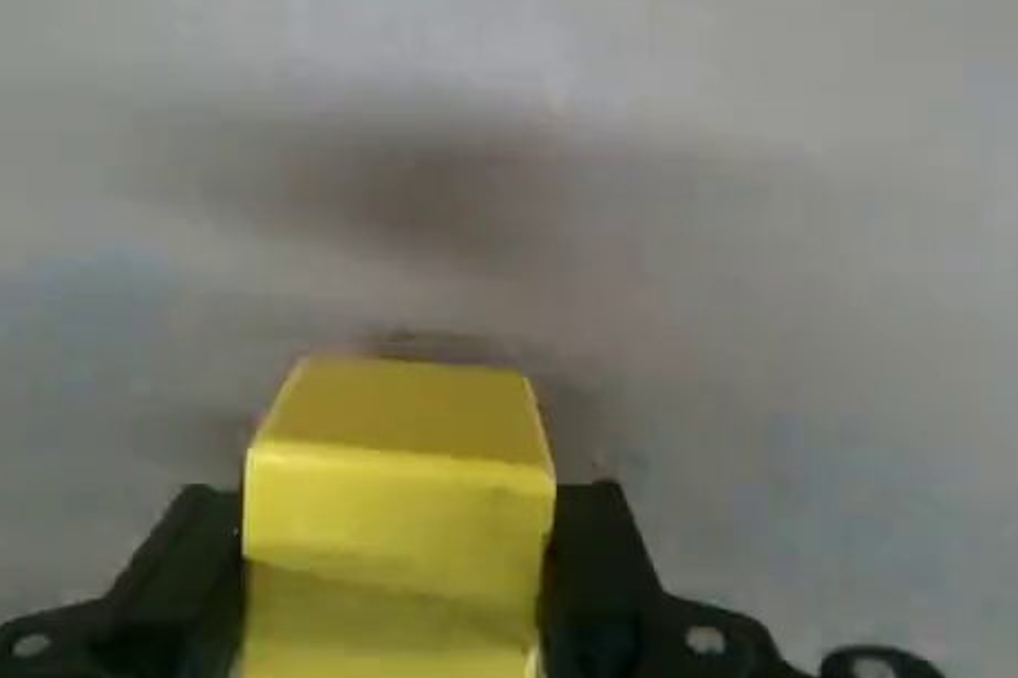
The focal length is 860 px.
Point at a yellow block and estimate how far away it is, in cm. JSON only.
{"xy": [398, 478], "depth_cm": 12.2}
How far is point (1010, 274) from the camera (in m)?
0.231
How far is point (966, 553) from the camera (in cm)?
24.6
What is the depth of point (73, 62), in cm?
21.6
